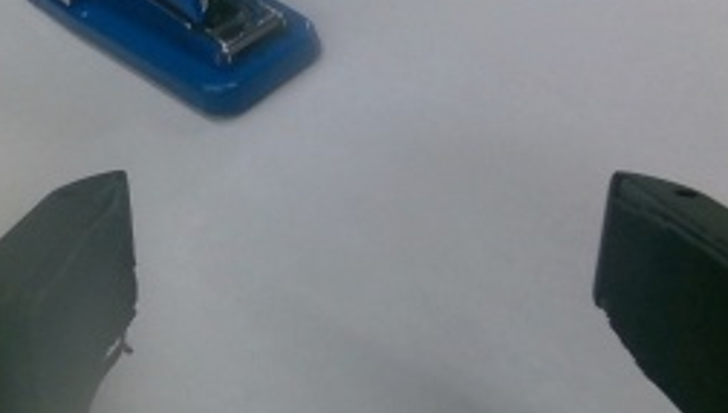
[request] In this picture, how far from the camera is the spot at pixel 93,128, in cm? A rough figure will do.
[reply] 19
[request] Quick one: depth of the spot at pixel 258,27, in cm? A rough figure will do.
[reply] 19
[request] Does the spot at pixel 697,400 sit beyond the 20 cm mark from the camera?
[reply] no
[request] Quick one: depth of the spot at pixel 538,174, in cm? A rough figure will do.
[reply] 18
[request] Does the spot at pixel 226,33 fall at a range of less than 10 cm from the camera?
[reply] no
